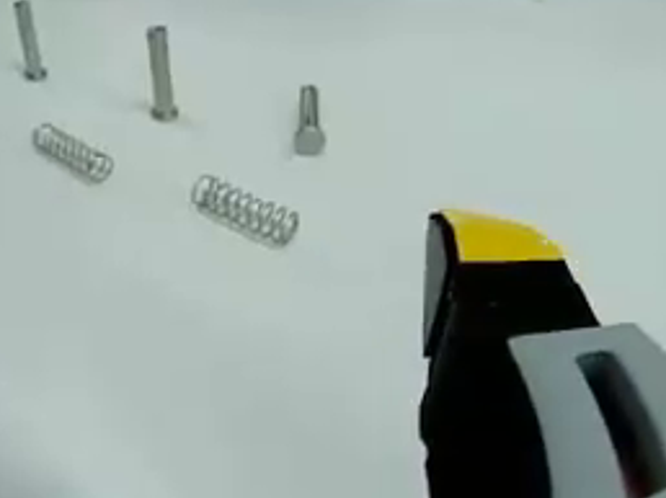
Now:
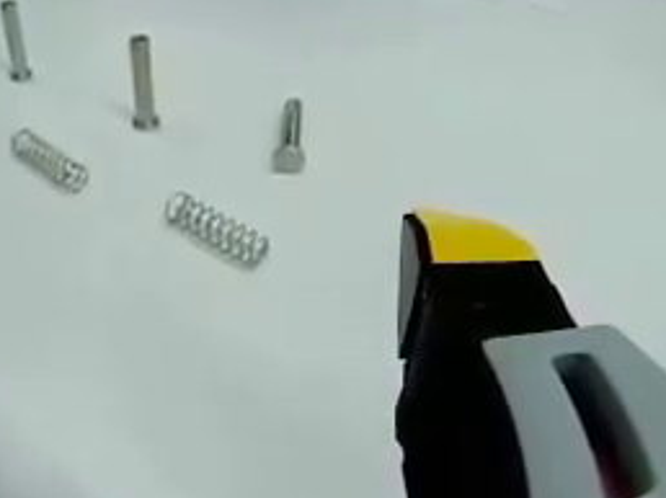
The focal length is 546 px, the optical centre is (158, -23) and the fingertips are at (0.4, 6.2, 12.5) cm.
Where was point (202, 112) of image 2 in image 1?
[219, 103]
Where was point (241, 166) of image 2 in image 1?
[261, 150]
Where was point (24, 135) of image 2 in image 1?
[45, 129]
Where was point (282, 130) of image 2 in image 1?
[300, 115]
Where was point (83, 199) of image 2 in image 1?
[107, 188]
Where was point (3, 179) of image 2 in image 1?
[25, 172]
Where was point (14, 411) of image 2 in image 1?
[20, 402]
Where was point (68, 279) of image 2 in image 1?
[96, 269]
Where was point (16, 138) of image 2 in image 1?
[38, 132]
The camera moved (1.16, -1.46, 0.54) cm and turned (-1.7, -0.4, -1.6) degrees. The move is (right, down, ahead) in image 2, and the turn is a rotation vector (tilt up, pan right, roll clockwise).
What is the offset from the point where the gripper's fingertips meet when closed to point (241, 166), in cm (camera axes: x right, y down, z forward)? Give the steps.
Same point in image 1: (261, 150)
Lens distortion: small
Corrected for the turn = (261, 150) rotated by (1.7, 0.4, 1.6) degrees = (259, 135)
Parallax in y = 135 - 166 = -31 px
Pixels from centre = 135 - (-23) = 158 px
Depth = (focal length * move down - pixels from centre * move ahead) / parallax = (546 * (-1.46) - 158 * 0.54) / (-31) = (-797.16 - 85.32) / (-31) = -882.48 / (-31) = 28.5 cm
Right of the camera ~ 4.6 cm
Down from the camera ~ 10.4 cm
From the fingertips = (right, down, depth) - fingertips = (4.6, 10.4, 28.5) - (0.4, 6.2, 12.5) = (4.2, 4.2, 16.0) cm
Is that point where the fingertips would close? no
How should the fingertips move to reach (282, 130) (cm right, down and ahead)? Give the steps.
Same point in image 1: (300, 115)
Lens distortion: small
Corrected for the turn = (300, 115) rotated by (1.7, 0.4, 1.6) degrees = (299, 102)
Parallax in y = 102 - 130 = -28 px
Pixels from centre = 102 - (-23) = 125 px
Depth = (focal length * move down - pixels from centre * move ahead) / parallax = (546 * (-1.46) - 125 * 0.54) / (-28) = (-797.16 - 67.5) / (-28) = -864.66 / (-28) = 30.9 cm
Right of the camera ~ 7.4 cm
Down from the camera ~ 9.1 cm
From the fingertips = (right, down, depth) - fingertips = (7.4, 9.1, 30.9) - (0.4, 6.2, 12.5) = (7.0, 2.9, 18.4) cm
Is that point where the fingertips would close? no
